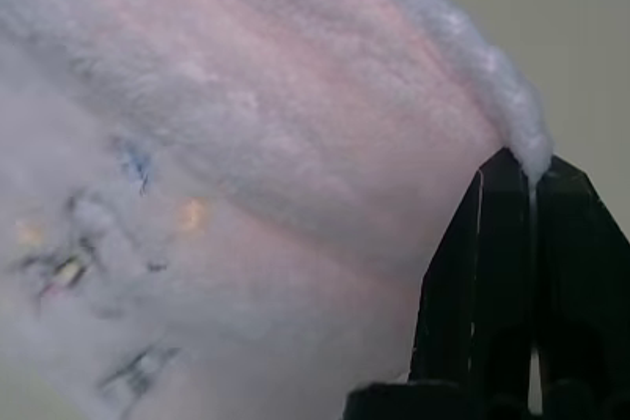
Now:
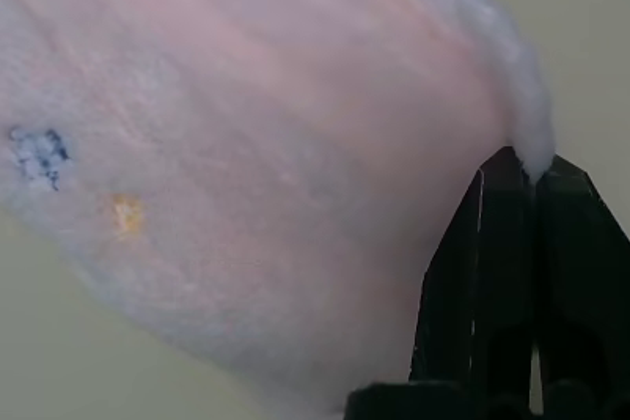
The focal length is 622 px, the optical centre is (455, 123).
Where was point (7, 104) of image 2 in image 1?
[21, 244]
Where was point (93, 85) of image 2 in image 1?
[88, 227]
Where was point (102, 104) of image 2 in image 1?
[95, 241]
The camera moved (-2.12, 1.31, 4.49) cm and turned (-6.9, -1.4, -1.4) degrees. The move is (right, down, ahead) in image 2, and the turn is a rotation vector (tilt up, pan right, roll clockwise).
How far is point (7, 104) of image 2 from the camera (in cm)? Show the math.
In image 1: (21, 244)
Lens distortion: small
Without the rotation = (21, 244) rotated by (6.9, 1.4, 1.4) degrees = (48, 156)
Disparity in y = 156 - 104 = 52 px
Pixels from centre = 156 - 123 = 33 px
Depth = (focal length * move down - pixels from centre * move ahead) / disparity = (622 * 1.31 - 33 * 4.49) / 52 = (814.82 - 148.17) / 52 = 666.65 / 52 = 12.8 cm
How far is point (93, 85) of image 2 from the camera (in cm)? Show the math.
In image 1: (88, 227)
Lens distortion: small
Without the rotation = (88, 227) rotated by (6.9, 1.4, 1.4) degrees = (111, 142)
Disparity in y = 142 - 85 = 57 px
Pixels from centre = 142 - 123 = 19 px
Depth = (focal length * move down - pixels from centre * move ahead) / disparity = (622 * 1.31 - 19 * 4.49) / 57 = (814.82 - 85.31) / 57 = 729.51 / 57 = 12.8 cm
